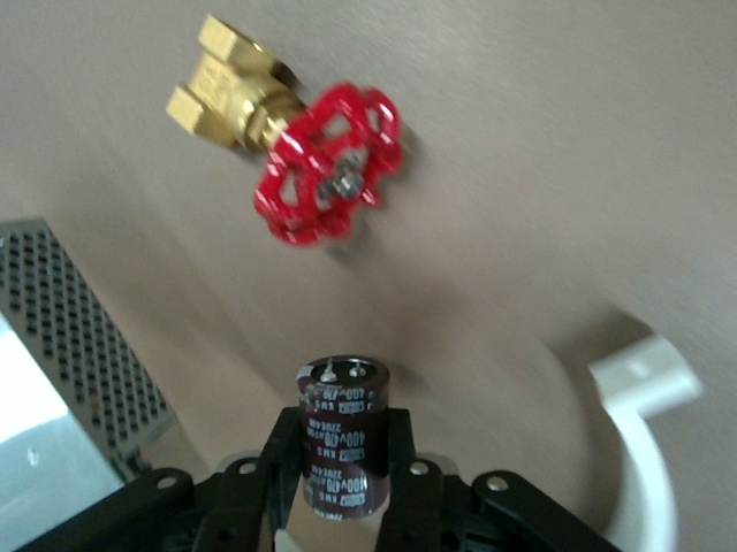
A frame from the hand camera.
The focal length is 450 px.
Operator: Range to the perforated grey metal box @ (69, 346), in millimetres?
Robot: about 176 millimetres
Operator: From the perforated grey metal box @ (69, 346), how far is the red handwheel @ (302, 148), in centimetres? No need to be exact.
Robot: about 14 centimetres
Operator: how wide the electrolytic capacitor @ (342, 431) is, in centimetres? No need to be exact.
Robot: about 3 centimetres
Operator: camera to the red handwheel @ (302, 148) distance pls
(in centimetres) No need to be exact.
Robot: about 11 centimetres
